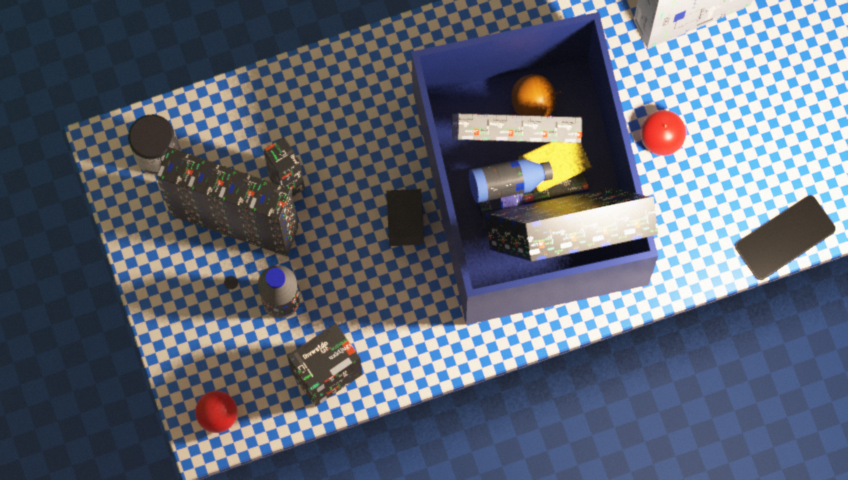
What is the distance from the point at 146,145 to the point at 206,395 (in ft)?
1.34

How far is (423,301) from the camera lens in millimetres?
4770

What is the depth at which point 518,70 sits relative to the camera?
4837mm

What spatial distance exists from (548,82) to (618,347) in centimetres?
103.6

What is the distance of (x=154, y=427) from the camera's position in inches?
223.11

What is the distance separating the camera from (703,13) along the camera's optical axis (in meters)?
4.79

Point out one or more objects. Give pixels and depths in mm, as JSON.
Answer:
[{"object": "box", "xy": [405, 217], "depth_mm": 4732}]

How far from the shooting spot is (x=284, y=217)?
15.042ft

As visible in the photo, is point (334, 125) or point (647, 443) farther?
point (647, 443)

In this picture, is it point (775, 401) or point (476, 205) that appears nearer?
point (476, 205)

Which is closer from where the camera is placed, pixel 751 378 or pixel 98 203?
pixel 98 203

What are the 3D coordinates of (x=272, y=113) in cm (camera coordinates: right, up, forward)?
(-24.6, 20.6, 484.0)

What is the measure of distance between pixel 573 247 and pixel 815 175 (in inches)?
20.93

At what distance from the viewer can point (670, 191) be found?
4.81m

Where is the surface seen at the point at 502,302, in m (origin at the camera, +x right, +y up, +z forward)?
(0.122, -0.098, 4.646)

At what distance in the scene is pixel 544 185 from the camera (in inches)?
184.79

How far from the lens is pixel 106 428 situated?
223.11 inches

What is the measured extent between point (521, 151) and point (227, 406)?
0.64 meters
